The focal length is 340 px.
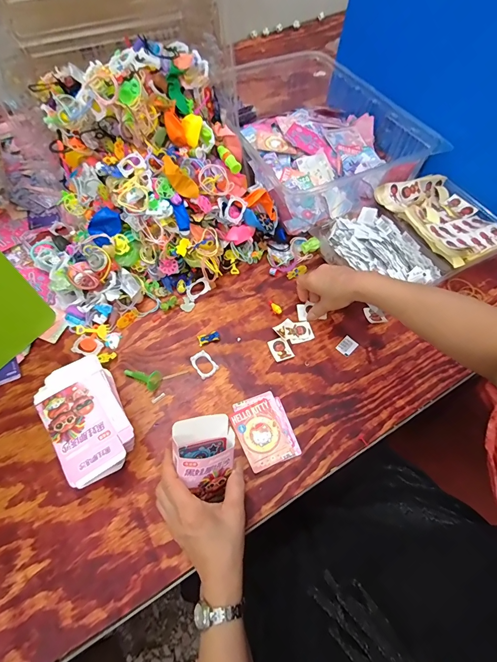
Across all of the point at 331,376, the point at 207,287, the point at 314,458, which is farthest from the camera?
the point at 207,287

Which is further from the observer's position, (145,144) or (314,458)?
(145,144)

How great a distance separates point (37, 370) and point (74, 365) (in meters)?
0.12

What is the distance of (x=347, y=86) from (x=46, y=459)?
3.083 ft

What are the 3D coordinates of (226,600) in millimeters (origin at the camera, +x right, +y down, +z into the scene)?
(-21, 266, 337)

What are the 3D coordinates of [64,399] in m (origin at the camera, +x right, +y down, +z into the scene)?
(-0.237, 0.088, 0.441)

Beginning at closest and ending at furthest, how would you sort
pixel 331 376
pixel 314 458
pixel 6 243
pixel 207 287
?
pixel 314 458 → pixel 331 376 → pixel 207 287 → pixel 6 243

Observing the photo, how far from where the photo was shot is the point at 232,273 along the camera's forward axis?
623mm

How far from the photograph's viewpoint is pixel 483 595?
30.1cm

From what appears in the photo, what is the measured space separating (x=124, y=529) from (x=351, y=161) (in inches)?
30.08

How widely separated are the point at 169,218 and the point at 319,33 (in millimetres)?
1142

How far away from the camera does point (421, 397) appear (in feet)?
1.69

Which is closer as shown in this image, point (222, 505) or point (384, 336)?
point (222, 505)

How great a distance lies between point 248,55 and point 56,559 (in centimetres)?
140.9

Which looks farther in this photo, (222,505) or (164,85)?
(164,85)

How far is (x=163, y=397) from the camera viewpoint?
0.51 meters

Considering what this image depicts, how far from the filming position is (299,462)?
0.47m

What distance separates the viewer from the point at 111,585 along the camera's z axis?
401 mm

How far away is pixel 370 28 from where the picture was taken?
70.2 centimetres

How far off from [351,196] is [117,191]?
441 mm

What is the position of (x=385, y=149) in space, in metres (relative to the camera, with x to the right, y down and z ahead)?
(0.306, -0.407, 0.765)

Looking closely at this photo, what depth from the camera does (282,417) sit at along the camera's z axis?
494 millimetres

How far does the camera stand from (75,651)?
15.23 inches
